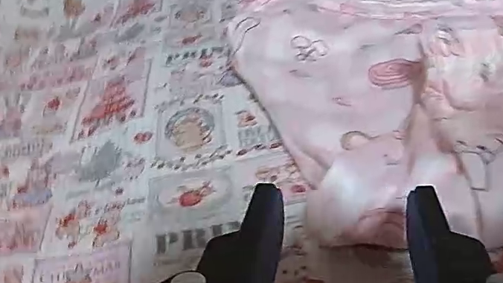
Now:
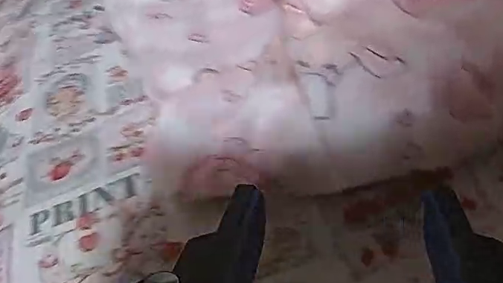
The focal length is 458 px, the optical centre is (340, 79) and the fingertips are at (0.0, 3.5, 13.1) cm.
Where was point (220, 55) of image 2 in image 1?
[362, 121]
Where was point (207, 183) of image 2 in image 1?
[370, 233]
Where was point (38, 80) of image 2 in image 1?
[156, 106]
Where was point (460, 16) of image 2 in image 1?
out of view
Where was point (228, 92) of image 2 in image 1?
[387, 157]
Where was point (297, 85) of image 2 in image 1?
[455, 159]
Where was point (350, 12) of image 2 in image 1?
[489, 103]
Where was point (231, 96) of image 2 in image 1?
[390, 160]
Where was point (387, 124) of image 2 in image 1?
out of view
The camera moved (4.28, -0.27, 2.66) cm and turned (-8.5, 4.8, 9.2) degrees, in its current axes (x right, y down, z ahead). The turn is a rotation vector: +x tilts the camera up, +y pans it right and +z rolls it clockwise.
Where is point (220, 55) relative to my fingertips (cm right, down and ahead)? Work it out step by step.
Match in image 1: (362, 121)
Lens distortion: small
With the camera's turn undone = (362, 121) rotated by (8.5, -4.8, -9.2) degrees = (325, 52)
Parallax in x = 325 − 220 = 105 px
Pixels from centre = 325 − 340 = -15 px
Depth = (focal length × move right − pixels from centre × move ahead) / parallax = (458 × 4.28 − (-15) × 2.66) / 105 = (1960.24 − (-39.9)) / 105 = 2000.14 / 105 = 19.0 cm
Right of the camera = (x − centre x) × depth / focal length = (220 − 340) × 19.0 / 458 = -5.0 cm
Down from the camera = (y − centre y) × depth / focal length = (55 − 79) × 19.0 / 458 = -1.0 cm
Offset = (right, down, depth) − fingertips = (-5.0, -1.0, 19.0) − (0.0, 3.5, 13.1) = (-5.0, -4.5, 5.9) cm
Is that point where the fingertips would close? no
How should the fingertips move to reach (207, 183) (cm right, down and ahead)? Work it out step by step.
Match in image 1: (370, 233)
Lens distortion: small
With the camera's turn undone = (370, 233) rotated by (8.5, -4.8, -9.2) degrees = (349, 157)
Parallax in x = 349 − 207 = 142 px
Pixels from centre = 349 − 340 = 9 px
Depth = (focal length × move right − pixels from centre × move ahead) / parallax = (458 × 4.28 − 9 × 2.66) / 142 = (1960.24 − 23.94) / 142 = 1936.3 / 142 = 13.6 cm
Right of the camera ≈ -4.2 cm
Down from the camera ≈ 3.3 cm
Offset = (right, down, depth) − fingertips = (-4.2, 3.3, 13.6) − (0.0, 3.5, 13.1) = (-4.2, -0.2, 0.5) cm
Is that point where the fingertips would close? maybe
